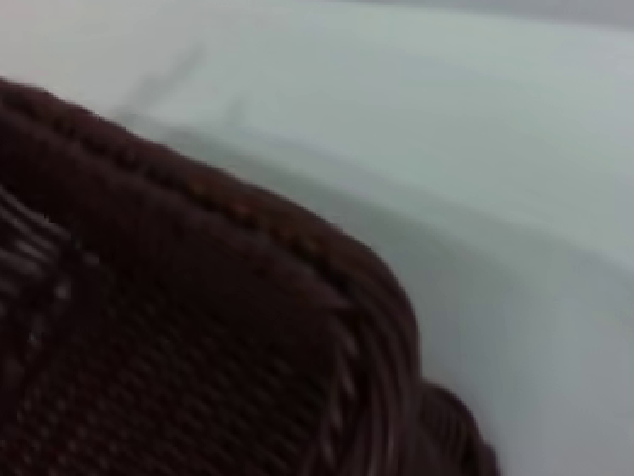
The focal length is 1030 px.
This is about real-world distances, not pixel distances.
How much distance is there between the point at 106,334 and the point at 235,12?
0.179 m

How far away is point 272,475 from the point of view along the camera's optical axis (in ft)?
1.090

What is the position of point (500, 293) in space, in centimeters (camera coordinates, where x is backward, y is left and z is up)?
(-32.5, -5.8, -1.8)

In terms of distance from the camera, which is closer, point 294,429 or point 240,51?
point 294,429

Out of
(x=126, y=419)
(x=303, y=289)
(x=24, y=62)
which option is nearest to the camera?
(x=303, y=289)

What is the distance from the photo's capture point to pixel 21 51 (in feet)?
2.036

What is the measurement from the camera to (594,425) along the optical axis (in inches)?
11.16

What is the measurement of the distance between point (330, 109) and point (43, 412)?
0.161 metres

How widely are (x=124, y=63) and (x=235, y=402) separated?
246 millimetres

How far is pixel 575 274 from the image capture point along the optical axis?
1.018 ft

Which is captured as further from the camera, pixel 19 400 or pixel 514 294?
pixel 19 400

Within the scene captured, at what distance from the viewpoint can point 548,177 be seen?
335mm

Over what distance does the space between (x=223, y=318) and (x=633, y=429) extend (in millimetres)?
150

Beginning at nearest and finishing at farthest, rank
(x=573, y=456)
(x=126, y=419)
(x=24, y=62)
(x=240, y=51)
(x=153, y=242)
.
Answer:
1. (x=573, y=456)
2. (x=153, y=242)
3. (x=126, y=419)
4. (x=240, y=51)
5. (x=24, y=62)

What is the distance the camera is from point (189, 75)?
0.499m

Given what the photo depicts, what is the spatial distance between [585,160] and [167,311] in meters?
0.166

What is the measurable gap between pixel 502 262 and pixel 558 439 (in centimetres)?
6.4

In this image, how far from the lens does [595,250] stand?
1.017 feet

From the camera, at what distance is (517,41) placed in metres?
0.373

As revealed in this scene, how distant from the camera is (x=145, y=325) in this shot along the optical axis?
0.398 meters

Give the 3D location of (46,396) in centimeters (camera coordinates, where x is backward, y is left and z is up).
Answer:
(-40.8, 10.2, -6.0)

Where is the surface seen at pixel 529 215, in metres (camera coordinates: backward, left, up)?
(-0.332, -0.069, 0.007)

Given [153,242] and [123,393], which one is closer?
[153,242]
